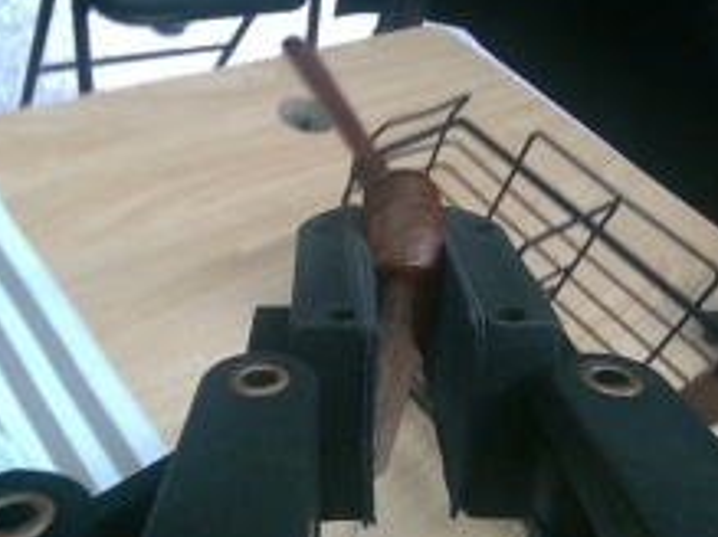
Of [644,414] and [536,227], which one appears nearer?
[644,414]

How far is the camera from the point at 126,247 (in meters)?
0.431

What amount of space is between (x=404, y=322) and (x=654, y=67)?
146.3cm

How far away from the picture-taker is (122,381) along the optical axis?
0.368 metres

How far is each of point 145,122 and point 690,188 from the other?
1194 mm

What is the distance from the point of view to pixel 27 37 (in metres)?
1.581

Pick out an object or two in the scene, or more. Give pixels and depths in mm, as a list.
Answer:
- wooden-handled knife [395,283]: 97 mm

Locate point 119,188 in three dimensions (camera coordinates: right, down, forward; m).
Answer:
(-0.160, -0.053, 0.465)

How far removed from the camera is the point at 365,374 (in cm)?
7.7

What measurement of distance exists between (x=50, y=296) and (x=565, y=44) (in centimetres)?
138.7

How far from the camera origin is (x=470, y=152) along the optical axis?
0.597 metres

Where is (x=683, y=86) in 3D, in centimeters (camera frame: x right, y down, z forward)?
(61.0, -34.4, 135.5)

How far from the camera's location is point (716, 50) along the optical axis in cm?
129.2

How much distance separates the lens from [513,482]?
0.273 feet

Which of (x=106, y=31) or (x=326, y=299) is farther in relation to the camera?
(x=106, y=31)

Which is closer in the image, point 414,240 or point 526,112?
point 414,240

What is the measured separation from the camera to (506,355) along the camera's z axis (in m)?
0.077
